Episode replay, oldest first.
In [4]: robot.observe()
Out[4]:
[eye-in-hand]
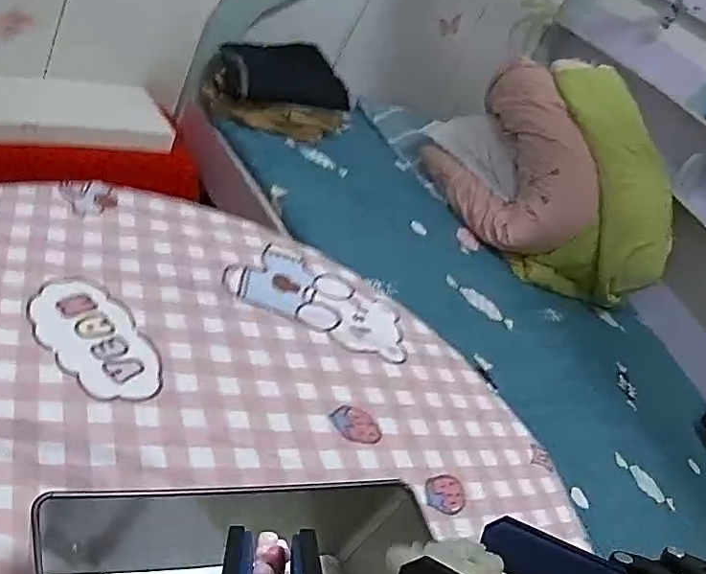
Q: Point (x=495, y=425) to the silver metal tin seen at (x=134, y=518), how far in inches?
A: 11.4
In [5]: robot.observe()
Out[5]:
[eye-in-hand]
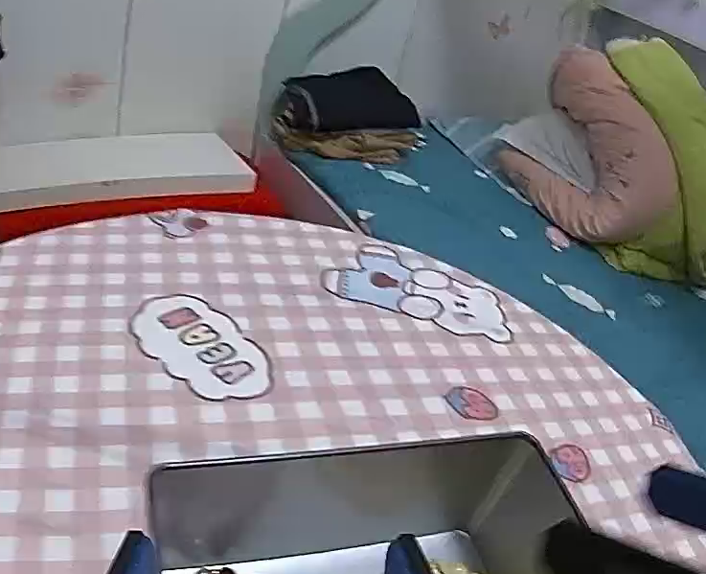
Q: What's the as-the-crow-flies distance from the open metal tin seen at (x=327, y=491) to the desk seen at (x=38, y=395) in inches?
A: 6.2
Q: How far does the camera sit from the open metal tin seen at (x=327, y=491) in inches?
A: 7.6
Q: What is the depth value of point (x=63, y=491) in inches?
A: 8.4
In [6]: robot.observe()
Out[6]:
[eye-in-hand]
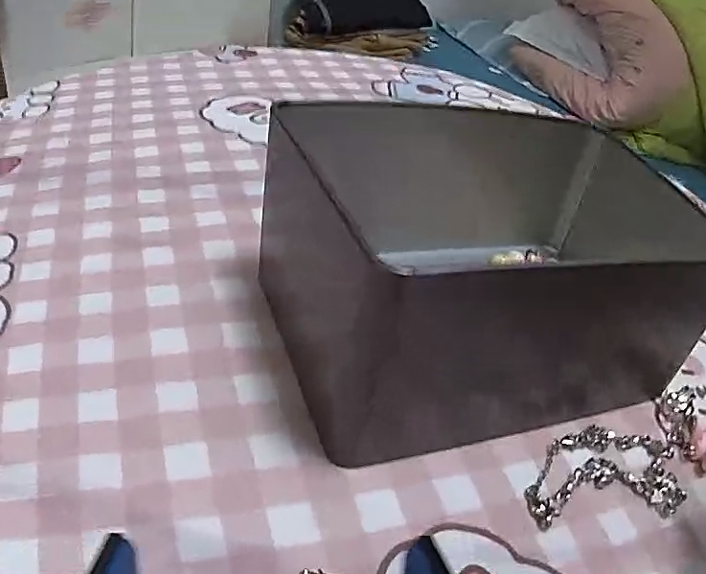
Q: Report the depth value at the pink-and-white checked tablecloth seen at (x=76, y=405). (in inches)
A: 6.3
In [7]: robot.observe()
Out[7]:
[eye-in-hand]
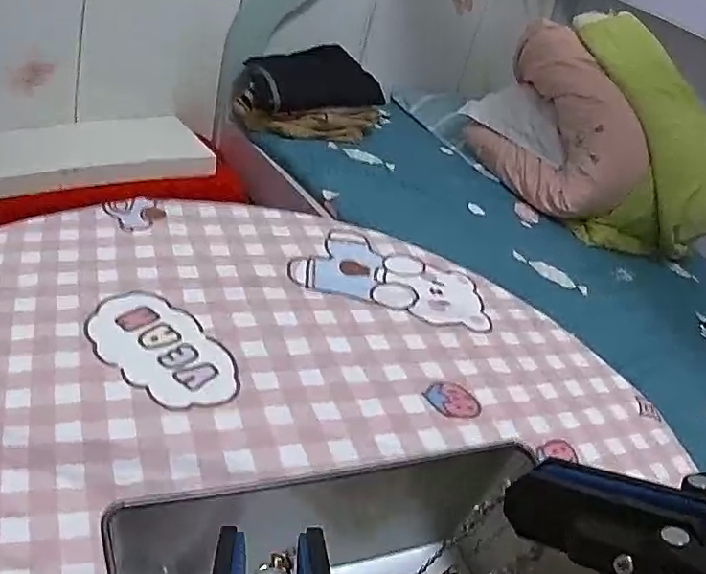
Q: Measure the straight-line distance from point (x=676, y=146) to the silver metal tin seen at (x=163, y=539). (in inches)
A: 58.4
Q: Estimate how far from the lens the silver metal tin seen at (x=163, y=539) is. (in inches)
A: 6.0
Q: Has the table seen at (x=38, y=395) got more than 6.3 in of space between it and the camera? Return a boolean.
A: true
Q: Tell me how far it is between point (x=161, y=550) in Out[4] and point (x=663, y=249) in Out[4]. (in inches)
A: 62.3
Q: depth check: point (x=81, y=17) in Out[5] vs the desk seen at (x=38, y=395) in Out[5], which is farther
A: point (x=81, y=17) in Out[5]
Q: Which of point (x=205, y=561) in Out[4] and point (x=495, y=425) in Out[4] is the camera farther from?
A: point (x=495, y=425) in Out[4]
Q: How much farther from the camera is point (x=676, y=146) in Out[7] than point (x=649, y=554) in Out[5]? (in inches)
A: 45.8
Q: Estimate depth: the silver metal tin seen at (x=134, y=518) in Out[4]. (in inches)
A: 6.8
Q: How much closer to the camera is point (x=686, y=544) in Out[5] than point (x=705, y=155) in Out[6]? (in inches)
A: 41.6
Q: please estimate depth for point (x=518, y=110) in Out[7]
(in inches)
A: 58.2
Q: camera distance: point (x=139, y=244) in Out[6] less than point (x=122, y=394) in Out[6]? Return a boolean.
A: false
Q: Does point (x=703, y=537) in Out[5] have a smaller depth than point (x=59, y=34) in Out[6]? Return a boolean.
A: true
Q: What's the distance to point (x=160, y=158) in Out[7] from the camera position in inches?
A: 47.7
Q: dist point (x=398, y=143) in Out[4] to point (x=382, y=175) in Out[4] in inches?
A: 9.9
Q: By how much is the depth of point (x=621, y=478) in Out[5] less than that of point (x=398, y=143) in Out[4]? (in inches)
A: 54.4
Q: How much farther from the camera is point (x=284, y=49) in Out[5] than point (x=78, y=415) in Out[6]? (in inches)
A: 51.3
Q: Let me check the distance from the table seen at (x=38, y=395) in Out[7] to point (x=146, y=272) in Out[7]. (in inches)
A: 4.5
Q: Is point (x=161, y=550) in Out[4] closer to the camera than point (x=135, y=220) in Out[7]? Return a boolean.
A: true
